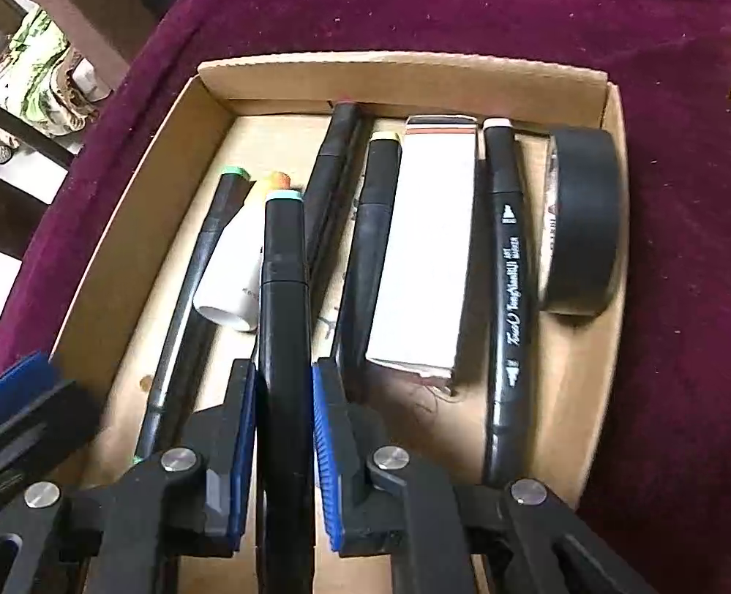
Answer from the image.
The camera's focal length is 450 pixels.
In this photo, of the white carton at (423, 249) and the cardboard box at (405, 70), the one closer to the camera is the white carton.
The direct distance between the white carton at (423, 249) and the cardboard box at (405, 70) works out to 7.8 cm.
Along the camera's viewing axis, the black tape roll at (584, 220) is 10.7 cm out.
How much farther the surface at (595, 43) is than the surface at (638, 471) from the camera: 5.3 cm.
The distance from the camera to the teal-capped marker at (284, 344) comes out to 12.0 cm.
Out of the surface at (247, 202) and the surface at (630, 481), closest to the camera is the surface at (630, 481).
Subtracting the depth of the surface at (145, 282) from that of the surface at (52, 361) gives -4.1 cm.
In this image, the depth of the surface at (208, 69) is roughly 19.7 cm.
